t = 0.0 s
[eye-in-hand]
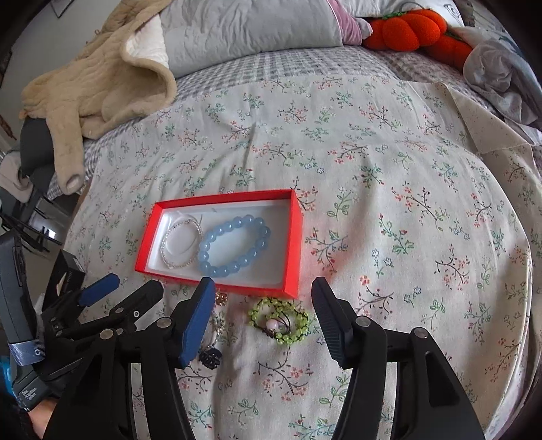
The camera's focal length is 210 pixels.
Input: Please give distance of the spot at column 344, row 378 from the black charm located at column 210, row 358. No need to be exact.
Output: about 14 cm
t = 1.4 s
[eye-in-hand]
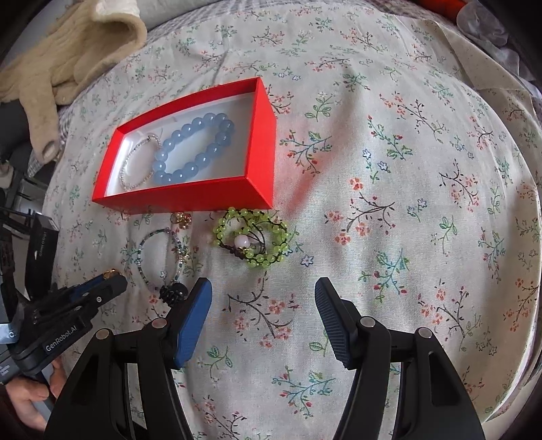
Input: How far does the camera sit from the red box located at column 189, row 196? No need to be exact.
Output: about 14 cm
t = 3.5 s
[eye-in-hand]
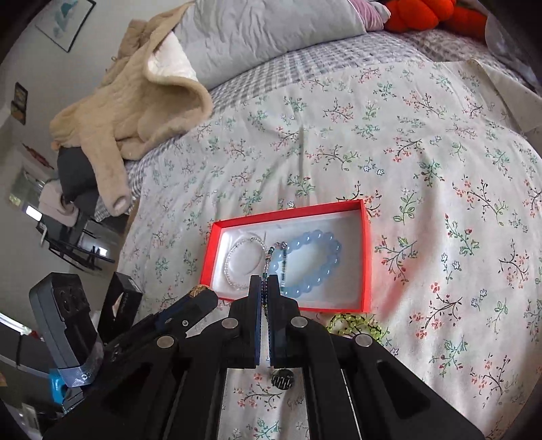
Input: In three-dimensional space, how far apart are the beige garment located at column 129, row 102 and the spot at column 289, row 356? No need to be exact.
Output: about 111 cm
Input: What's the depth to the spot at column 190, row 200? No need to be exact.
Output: about 42 cm
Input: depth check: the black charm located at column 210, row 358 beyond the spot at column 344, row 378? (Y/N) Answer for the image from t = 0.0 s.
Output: Y
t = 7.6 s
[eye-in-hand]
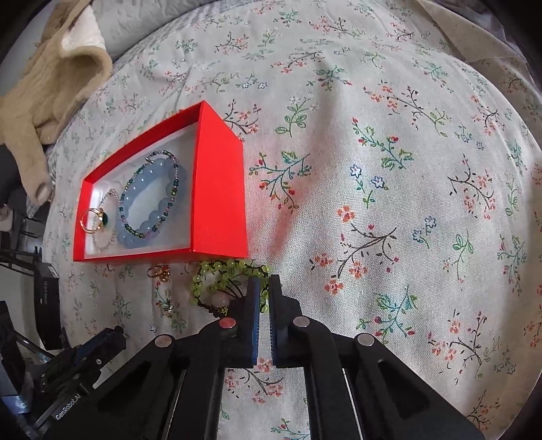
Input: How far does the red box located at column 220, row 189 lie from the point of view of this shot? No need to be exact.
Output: about 12 cm
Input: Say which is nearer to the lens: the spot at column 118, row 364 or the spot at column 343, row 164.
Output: the spot at column 343, row 164
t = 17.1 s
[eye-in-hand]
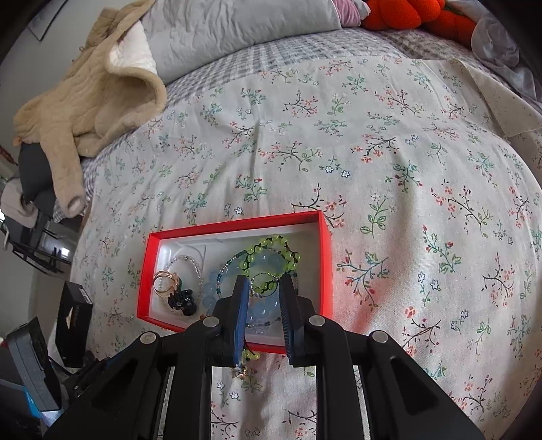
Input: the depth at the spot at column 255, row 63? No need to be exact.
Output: about 34 cm
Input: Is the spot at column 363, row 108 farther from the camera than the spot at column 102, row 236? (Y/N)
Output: N
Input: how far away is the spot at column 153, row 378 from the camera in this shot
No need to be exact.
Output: about 5 cm
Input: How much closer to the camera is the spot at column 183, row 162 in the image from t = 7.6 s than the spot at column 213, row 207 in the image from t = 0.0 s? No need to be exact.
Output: 11 cm
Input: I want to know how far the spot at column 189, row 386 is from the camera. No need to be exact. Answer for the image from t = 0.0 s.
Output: about 18 cm
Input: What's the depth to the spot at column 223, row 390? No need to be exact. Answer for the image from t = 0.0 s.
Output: about 17 cm
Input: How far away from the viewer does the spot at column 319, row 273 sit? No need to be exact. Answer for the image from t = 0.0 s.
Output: about 21 cm
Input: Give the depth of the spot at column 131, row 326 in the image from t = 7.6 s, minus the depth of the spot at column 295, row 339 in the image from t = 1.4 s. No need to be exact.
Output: 3 cm
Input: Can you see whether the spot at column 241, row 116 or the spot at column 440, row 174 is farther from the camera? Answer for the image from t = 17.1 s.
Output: the spot at column 241, row 116
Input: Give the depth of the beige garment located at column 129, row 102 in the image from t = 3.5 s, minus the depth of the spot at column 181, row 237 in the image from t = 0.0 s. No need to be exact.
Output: 45 cm
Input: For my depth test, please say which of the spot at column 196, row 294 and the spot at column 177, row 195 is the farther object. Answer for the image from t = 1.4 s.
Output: the spot at column 177, row 195
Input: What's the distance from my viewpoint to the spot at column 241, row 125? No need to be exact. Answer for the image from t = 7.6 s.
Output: about 17 cm
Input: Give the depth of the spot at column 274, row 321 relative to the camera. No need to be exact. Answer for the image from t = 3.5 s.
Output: about 8 cm
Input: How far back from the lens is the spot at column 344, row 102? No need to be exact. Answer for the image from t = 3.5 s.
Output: about 30 cm
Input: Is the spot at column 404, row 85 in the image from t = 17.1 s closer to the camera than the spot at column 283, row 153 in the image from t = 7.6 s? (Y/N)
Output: N
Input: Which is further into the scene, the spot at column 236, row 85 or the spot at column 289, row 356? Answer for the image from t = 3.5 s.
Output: the spot at column 236, row 85
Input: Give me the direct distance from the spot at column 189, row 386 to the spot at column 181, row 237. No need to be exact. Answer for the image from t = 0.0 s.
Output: about 18 cm
